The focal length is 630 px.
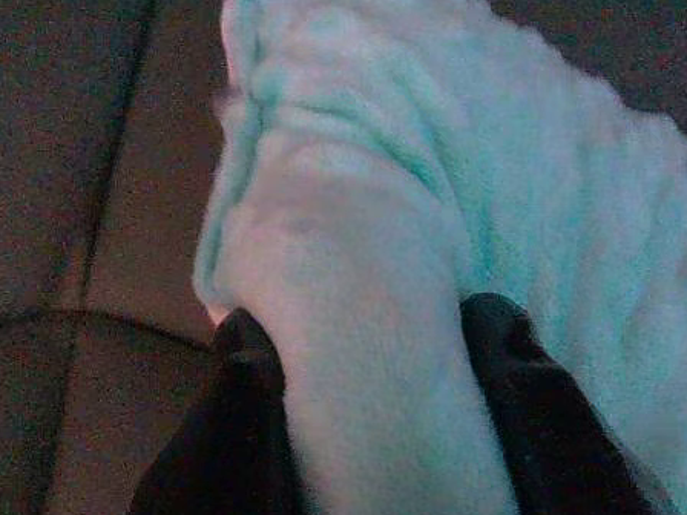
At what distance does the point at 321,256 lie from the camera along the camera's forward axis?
0.248ft

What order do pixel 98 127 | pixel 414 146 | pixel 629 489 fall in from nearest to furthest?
pixel 629 489 < pixel 414 146 < pixel 98 127

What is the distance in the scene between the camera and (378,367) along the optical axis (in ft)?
0.22

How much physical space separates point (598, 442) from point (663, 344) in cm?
5.4

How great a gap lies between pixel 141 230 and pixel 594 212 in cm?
22.6

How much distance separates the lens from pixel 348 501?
0.06 metres

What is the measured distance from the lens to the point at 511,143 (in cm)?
11.9

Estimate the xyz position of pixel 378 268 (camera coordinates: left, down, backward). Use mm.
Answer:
(-4, 1, -76)

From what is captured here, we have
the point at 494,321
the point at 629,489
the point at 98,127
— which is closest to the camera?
the point at 629,489

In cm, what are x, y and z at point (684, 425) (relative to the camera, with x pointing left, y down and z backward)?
(-5.6, 2.8, -10.0)

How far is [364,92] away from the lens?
0.11 m

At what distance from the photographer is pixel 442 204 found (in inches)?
4.14

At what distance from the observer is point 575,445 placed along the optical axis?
6.2 cm

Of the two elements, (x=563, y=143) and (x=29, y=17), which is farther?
(x=29, y=17)

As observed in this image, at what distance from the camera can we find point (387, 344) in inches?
2.68

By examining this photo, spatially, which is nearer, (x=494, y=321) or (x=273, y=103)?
(x=494, y=321)

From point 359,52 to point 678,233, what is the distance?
0.226 feet

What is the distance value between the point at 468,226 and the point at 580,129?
0.04m

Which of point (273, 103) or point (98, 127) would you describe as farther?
point (98, 127)

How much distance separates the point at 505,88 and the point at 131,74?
10.24 inches

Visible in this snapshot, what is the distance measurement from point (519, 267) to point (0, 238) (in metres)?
0.25

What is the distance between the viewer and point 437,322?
7.4cm

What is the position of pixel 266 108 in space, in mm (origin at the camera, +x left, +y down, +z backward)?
(15, -28, -120)
